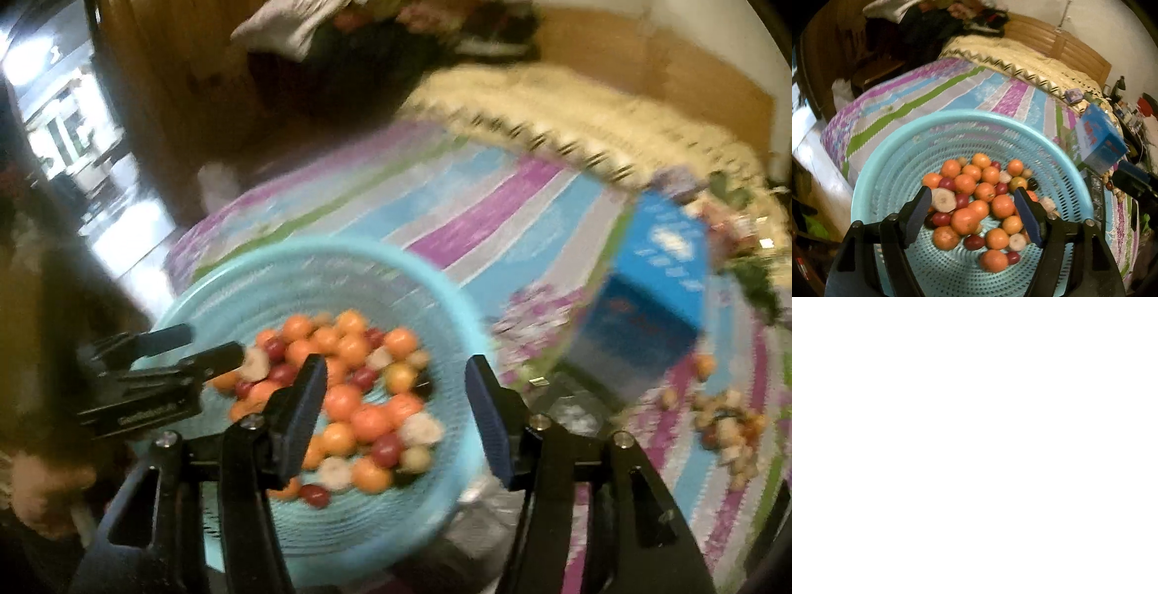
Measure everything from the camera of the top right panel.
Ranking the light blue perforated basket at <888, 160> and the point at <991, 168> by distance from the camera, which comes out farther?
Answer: the point at <991, 168>
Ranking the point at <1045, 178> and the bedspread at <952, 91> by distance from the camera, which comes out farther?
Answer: the bedspread at <952, 91>
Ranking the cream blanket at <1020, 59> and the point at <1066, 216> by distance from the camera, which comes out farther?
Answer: the cream blanket at <1020, 59>
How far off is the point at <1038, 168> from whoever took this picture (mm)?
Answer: about 274 mm
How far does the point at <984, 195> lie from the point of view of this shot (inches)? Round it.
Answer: about 9 in
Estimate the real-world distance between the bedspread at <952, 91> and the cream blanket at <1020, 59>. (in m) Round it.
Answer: about 0.68 m
